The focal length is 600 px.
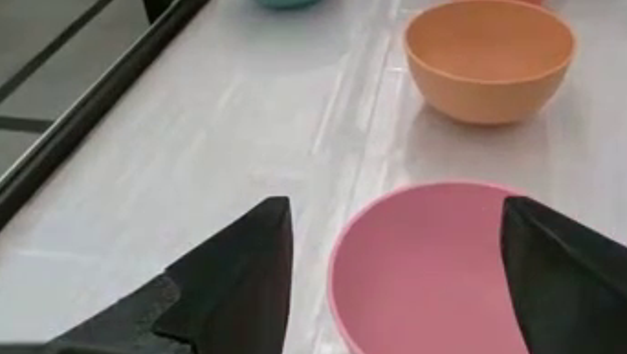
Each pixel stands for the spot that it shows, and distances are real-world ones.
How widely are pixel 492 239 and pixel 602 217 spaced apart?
0.396 ft

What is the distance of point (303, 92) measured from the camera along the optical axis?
1.949 feet

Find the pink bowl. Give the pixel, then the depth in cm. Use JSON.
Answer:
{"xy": [437, 301], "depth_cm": 36.2}

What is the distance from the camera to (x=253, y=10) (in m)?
0.737

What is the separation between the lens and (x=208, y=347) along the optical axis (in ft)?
0.212

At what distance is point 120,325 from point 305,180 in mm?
438

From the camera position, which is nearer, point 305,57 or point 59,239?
point 59,239

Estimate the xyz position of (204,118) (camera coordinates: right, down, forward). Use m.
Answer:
(-0.106, -0.058, 0.582)

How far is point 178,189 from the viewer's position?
0.514m

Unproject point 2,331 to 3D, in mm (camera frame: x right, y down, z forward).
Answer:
(-215, 106, 431)

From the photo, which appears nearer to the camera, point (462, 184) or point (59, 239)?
point (462, 184)

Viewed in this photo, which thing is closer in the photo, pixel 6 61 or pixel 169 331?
pixel 169 331

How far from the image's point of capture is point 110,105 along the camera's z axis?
61.5cm

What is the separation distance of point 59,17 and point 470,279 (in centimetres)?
255.5

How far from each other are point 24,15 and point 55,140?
2346 mm

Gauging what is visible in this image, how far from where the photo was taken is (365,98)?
0.577m

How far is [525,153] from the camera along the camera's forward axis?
0.494 m

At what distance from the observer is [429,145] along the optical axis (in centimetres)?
51.4
